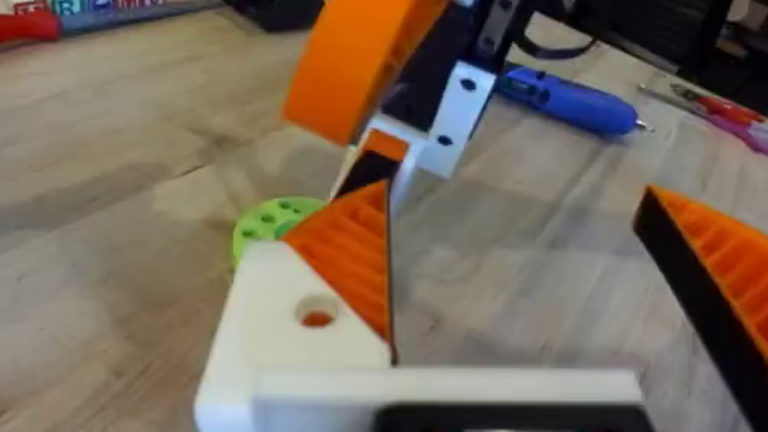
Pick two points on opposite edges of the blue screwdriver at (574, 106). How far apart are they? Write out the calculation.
Physical size ≈ 4.3 cm
Opposite edges: (569, 123), (581, 85)
Apparent size = √((581 - 569)² + (123 - 85)²) = 40 px
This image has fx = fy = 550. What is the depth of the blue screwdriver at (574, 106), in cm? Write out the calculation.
Depth = focal length · physical size / apparent size = 550 · 4.3 / 40 = 59.1 cm
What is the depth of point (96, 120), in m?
0.433
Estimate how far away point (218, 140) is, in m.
0.452
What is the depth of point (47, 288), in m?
0.308
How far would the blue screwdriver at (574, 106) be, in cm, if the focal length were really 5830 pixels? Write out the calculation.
Depth = focal length · physical size / apparent size = 5830 · 4.3 / 40 = 626.7 cm
